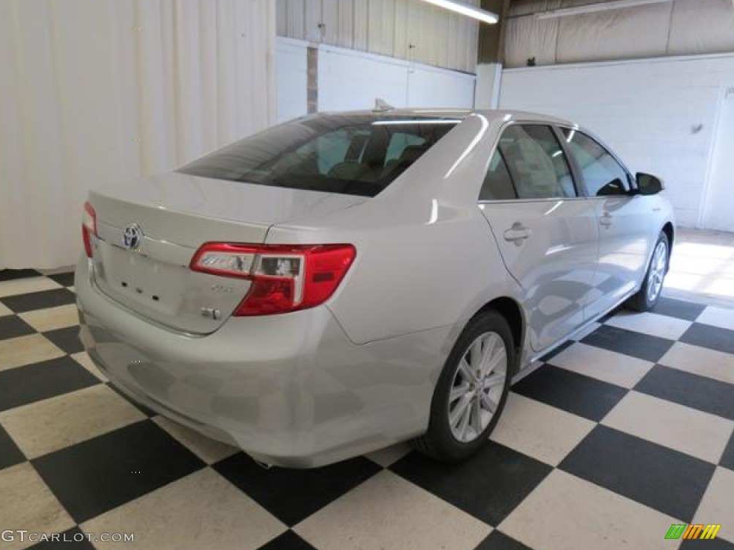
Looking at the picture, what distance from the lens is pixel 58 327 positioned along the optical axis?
2.74 meters

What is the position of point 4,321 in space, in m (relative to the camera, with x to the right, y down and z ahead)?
(-1.83, 0.24, 2.78)

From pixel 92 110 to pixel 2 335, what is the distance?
182 centimetres

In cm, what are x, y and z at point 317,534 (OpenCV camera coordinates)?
(-13, 66, 141)

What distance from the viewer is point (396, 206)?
1.39 meters

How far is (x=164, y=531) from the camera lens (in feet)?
4.56

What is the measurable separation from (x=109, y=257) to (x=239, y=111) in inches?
133

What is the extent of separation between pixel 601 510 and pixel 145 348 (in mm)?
1303

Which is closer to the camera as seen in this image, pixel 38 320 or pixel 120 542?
pixel 120 542

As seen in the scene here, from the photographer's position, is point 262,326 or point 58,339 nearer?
point 262,326

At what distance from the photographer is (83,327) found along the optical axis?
1604 mm

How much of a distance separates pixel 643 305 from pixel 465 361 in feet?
7.27

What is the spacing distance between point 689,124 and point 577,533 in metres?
7.41

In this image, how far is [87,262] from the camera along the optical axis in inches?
64.6

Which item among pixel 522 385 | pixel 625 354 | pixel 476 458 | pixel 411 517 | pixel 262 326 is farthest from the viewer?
pixel 625 354

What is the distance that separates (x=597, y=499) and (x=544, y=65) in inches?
321

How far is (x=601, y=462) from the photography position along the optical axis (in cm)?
179

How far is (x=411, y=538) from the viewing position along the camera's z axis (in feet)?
4.61

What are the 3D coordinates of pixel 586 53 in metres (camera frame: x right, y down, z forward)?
(3.22, -3.25, 8.13)

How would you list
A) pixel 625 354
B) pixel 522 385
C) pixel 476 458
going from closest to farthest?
1. pixel 476 458
2. pixel 522 385
3. pixel 625 354

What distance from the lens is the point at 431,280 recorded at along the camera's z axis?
140cm

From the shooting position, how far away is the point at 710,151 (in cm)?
720

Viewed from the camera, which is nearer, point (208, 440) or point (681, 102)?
point (208, 440)
